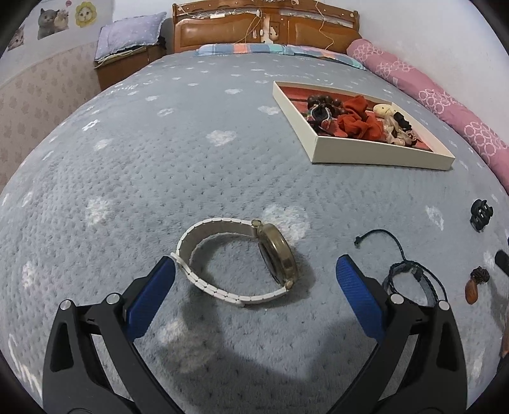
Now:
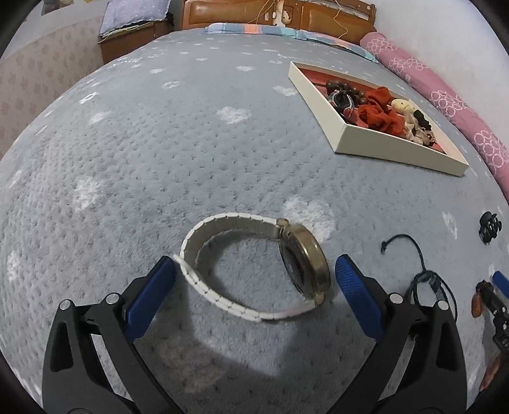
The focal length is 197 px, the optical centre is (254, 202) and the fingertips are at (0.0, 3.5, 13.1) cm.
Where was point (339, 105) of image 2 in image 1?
[317, 119]
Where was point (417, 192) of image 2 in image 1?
[397, 191]
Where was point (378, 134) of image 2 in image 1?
[353, 142]
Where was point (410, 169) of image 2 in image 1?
[390, 169]
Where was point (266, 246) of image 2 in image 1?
[248, 246]
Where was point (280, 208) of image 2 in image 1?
[259, 214]
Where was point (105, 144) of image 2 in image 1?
[111, 168]
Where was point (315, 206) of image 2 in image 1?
[291, 211]
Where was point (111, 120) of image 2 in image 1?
[114, 147]
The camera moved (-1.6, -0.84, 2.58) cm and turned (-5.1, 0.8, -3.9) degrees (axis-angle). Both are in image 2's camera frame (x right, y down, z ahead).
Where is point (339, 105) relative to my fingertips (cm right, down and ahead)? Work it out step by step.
Match in image 1: (317, 119)
Lens distortion: too large to triangulate
Estimated depth ≈ 21.4 cm
Right of the camera ≈ 10.9 cm
Down from the camera ≈ -12.4 cm
From the fingertips = (right, down, depth) - fingertips = (10.9, -12.4, 21.4) - (0.0, 3.5, 13.1) = (10.9, -15.9, 8.3) cm
Between the fingers? no
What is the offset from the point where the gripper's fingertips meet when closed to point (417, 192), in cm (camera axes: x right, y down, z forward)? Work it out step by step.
Match in image 1: (397, 191)
Lens distortion: too large to triangulate
Estimated depth ≈ 16.8 cm
Right of the camera ≈ 18.7 cm
Down from the camera ≈ -1.2 cm
From the fingertips = (right, down, depth) - fingertips = (18.7, -1.2, 16.8) - (0.0, 3.5, 13.1) = (18.7, -4.7, 3.7) cm
Between the fingers? no
